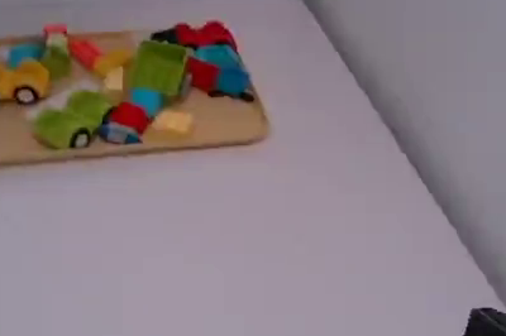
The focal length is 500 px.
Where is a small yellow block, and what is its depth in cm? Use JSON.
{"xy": [175, 121], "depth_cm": 57.6}
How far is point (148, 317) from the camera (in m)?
0.416
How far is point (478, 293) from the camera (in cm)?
45.4
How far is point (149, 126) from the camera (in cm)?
58.3
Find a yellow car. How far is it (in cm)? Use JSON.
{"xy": [23, 84], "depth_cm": 60.5}
